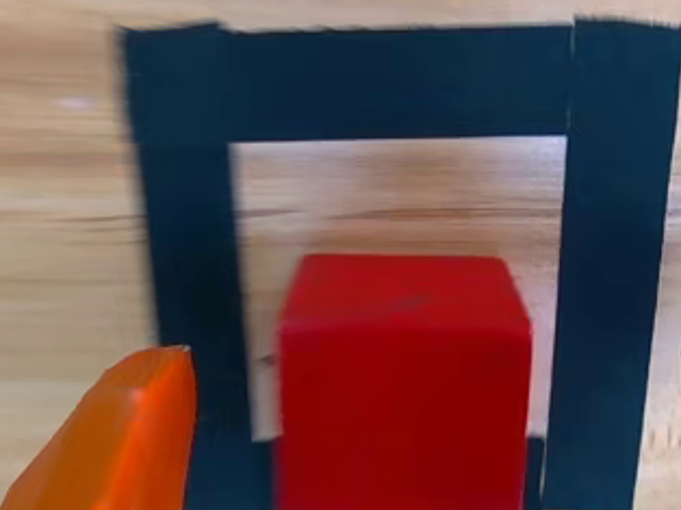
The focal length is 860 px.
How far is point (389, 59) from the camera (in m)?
0.155
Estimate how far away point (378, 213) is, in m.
0.165
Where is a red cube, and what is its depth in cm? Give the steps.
Position in the image: (402, 348)
Endpoints: (281, 396), (526, 401)
Apparent span = √((526 − 281)² + (401 − 396)²) = 245 px
True span ≈ 3.8 cm
Distance from the camera = focal length × true span / apparent span = 860 × 3.8 / 245 = 13.3 cm
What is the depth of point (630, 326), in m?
0.172
